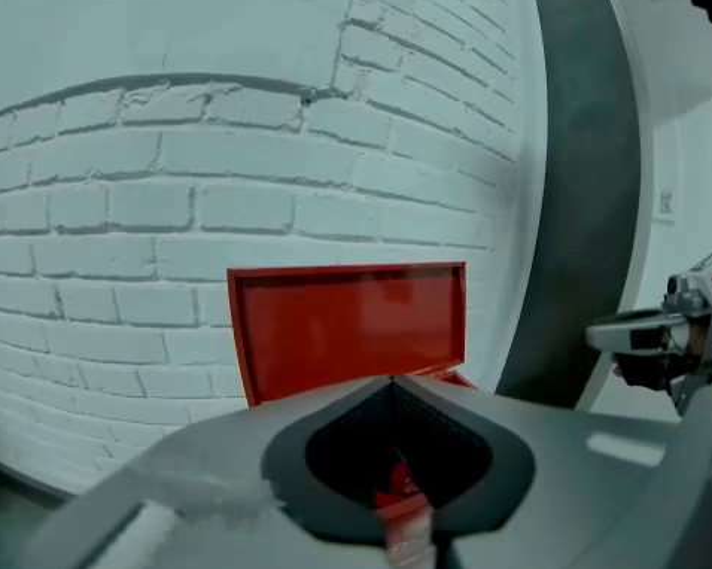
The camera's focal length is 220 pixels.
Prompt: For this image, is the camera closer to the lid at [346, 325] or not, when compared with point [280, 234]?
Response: no

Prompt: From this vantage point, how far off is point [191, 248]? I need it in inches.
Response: 9.6 inches

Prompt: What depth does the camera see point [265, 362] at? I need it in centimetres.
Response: 29.6 centimetres

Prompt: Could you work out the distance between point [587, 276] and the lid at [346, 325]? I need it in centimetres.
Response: 44.5 centimetres

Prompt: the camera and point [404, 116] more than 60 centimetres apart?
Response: no

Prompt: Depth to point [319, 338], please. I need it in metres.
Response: 0.313 metres

